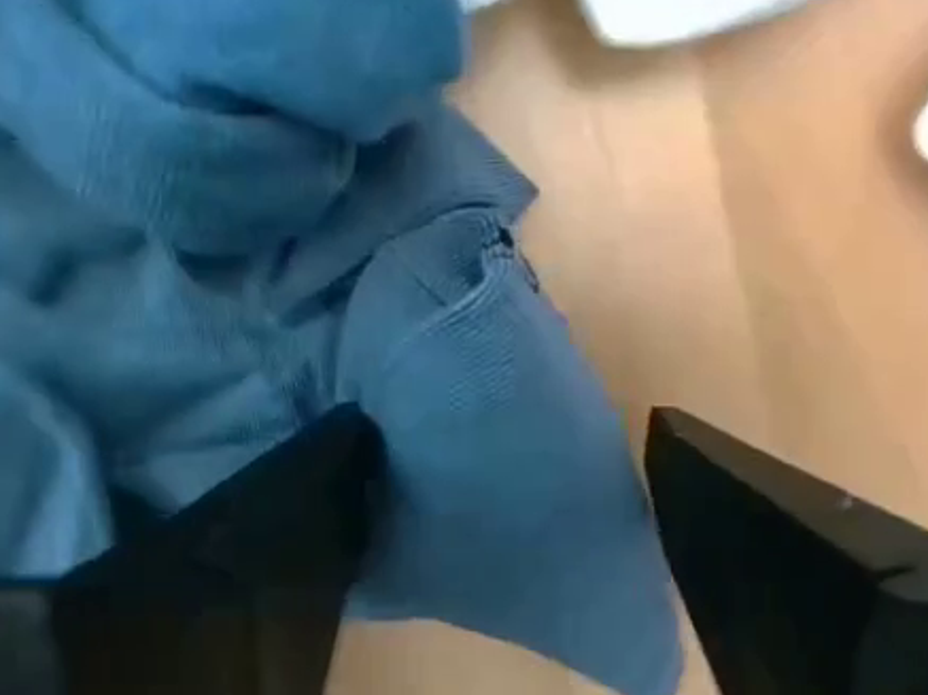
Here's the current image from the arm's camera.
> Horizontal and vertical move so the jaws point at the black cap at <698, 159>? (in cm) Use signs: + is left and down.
not in this picture
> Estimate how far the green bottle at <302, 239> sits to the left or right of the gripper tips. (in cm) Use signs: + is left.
no green bottle in view
